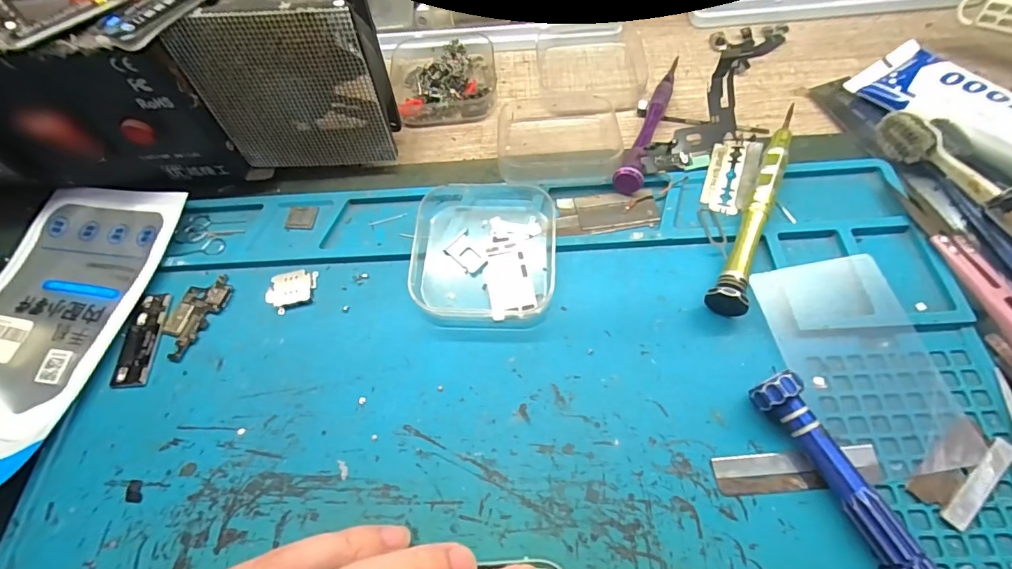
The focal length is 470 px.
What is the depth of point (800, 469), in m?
0.165
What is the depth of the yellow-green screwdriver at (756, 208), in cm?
21.4
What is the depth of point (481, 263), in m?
0.207
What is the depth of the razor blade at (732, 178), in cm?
22.8
